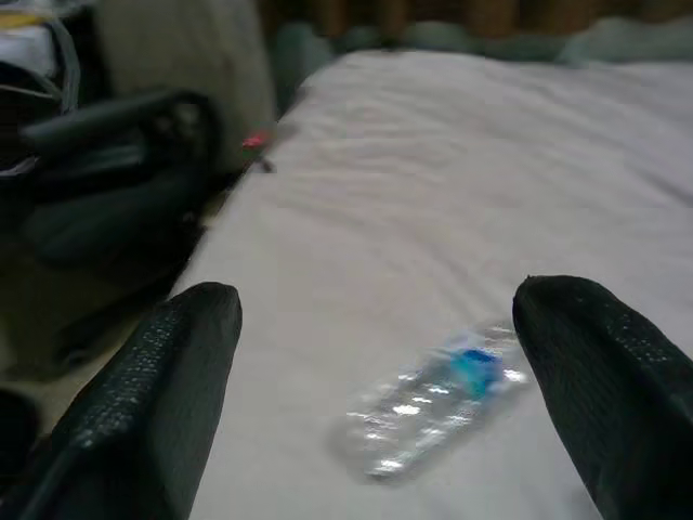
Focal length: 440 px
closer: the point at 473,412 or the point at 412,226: point at 473,412
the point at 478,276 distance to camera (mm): 471
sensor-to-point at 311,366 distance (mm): 400
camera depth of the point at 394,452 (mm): 340
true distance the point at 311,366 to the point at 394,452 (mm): 106
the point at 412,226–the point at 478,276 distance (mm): 108
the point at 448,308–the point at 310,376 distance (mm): 154
